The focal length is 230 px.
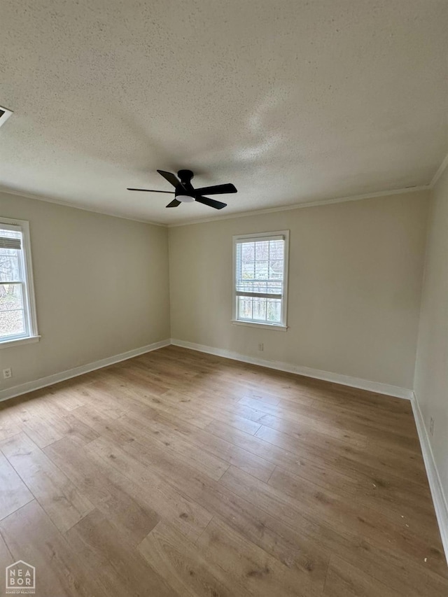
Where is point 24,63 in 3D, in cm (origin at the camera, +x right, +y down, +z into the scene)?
(-96, -113, 112)

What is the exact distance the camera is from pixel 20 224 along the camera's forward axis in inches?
117

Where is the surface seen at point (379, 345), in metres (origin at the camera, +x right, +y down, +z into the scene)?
(2.02, 0.61, 3.05)

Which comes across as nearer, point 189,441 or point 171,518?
point 171,518

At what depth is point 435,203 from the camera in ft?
7.91

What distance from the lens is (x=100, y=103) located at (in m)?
1.39

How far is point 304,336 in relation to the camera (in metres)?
3.59

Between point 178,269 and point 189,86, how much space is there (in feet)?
12.3

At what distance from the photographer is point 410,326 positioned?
9.40 feet

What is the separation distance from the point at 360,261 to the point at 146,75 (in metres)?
2.97

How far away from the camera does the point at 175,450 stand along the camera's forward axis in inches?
82.2

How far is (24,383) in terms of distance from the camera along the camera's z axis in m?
3.09

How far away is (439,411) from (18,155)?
4003 mm

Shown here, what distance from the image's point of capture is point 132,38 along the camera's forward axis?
1008 millimetres

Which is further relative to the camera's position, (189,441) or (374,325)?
(374,325)

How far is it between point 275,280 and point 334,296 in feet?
3.00

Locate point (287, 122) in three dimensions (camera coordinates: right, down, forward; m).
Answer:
(0.42, -1.18, 1.56)

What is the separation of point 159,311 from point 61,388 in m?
2.17

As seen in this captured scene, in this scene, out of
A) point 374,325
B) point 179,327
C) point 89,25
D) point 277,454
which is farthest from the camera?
point 179,327

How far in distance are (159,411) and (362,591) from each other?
209 centimetres

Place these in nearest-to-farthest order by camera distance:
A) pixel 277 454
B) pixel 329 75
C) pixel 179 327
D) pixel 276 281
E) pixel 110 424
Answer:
pixel 329 75 → pixel 277 454 → pixel 110 424 → pixel 276 281 → pixel 179 327

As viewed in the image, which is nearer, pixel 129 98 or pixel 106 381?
pixel 129 98

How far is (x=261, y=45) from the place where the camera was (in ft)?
3.40
